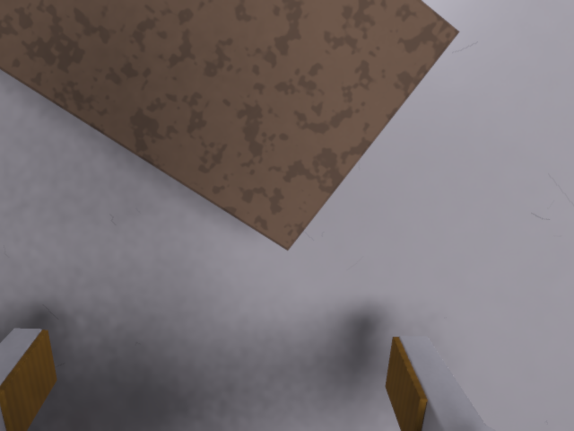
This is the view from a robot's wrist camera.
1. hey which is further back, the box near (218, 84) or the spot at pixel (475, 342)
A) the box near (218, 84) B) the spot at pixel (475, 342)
B
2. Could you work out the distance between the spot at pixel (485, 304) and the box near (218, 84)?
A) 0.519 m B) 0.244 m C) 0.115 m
C
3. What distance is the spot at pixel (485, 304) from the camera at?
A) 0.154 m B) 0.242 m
A
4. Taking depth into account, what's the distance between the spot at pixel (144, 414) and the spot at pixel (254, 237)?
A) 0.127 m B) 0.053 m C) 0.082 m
C
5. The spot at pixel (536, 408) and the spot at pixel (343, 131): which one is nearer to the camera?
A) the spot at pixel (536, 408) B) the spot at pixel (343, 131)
B
